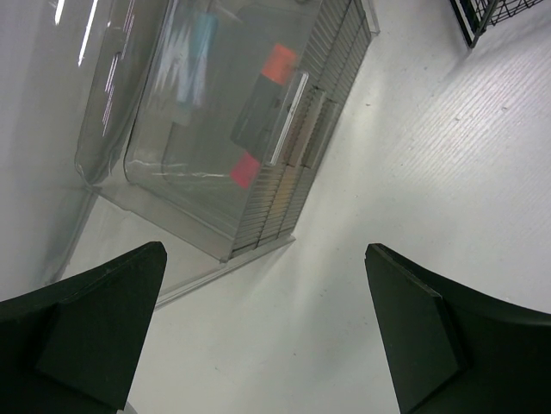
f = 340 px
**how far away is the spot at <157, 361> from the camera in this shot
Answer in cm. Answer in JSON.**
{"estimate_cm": 50.9}

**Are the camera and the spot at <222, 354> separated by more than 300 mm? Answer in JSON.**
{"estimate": true}

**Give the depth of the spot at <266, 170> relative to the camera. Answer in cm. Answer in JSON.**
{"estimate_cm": 25.9}

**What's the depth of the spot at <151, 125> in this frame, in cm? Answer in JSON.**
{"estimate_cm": 38.2}

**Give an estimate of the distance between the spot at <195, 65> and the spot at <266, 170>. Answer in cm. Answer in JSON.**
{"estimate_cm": 18.2}

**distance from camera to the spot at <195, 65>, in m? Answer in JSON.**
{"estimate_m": 0.363}

